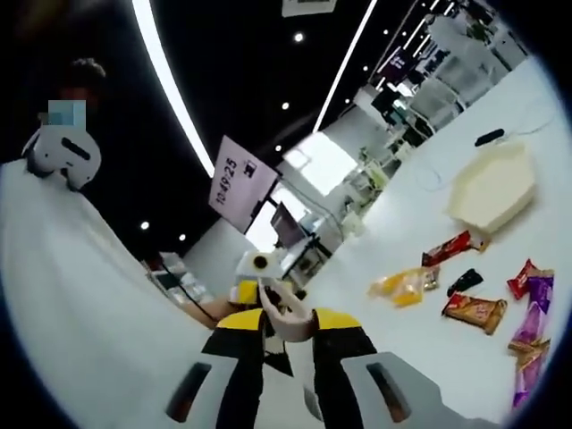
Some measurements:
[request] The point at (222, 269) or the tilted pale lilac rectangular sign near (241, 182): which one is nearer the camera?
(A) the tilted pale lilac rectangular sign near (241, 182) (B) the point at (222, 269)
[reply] A
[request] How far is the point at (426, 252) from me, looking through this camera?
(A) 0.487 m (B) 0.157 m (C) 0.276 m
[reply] C
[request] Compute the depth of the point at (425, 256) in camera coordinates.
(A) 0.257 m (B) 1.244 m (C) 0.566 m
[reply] A
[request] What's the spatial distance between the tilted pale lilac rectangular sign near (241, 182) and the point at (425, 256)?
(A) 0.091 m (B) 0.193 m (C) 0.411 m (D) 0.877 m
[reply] D
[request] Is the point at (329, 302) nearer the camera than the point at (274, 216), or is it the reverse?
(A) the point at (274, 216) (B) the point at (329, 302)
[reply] B
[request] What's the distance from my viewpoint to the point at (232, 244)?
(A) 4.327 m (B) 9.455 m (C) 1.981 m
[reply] A
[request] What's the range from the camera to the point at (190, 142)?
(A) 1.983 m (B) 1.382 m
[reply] A
